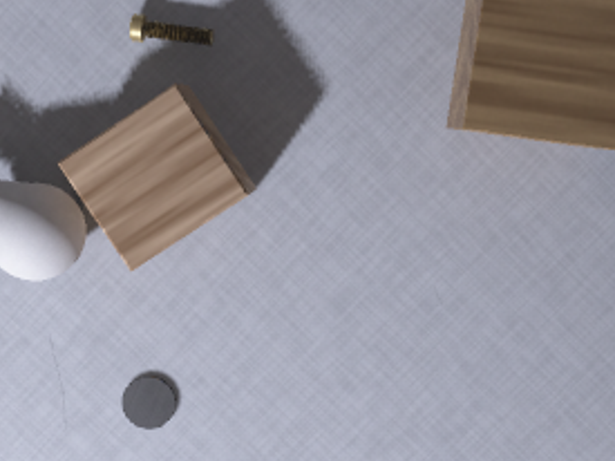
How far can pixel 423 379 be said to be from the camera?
35.5 cm

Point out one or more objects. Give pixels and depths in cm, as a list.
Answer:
- bulb (14, 218): 32.1 cm
- bolt (168, 32): 33.8 cm
- block (157, 175): 32.1 cm
- coin (148, 401): 35.8 cm

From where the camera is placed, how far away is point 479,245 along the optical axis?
0.349 meters

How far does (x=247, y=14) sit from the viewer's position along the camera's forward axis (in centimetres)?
34.3

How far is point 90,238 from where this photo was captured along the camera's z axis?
13.93 inches
